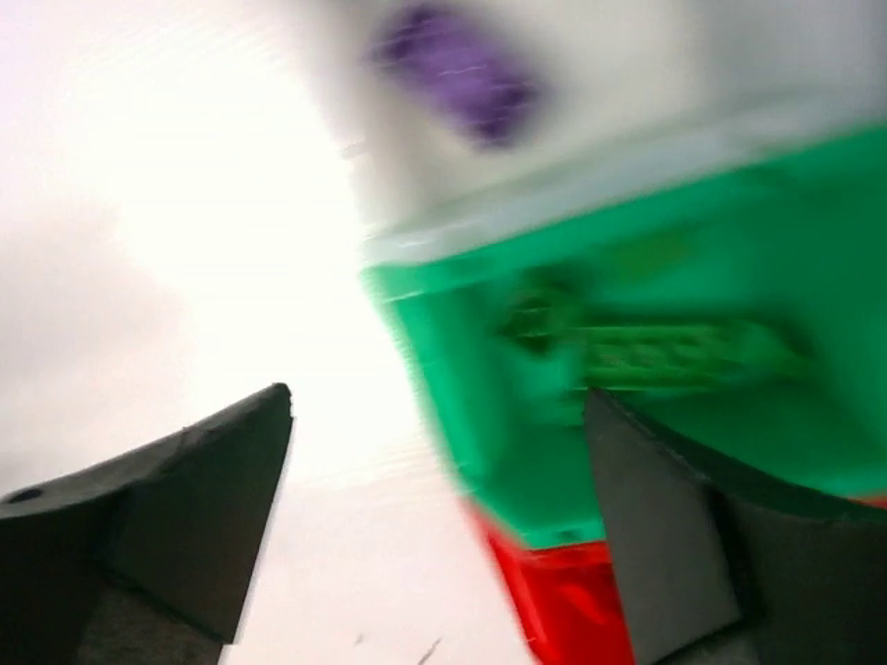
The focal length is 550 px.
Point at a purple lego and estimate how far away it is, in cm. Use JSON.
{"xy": [433, 47], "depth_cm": 20.8}
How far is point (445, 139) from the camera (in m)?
0.238
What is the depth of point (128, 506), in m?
0.077
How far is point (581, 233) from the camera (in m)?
0.167
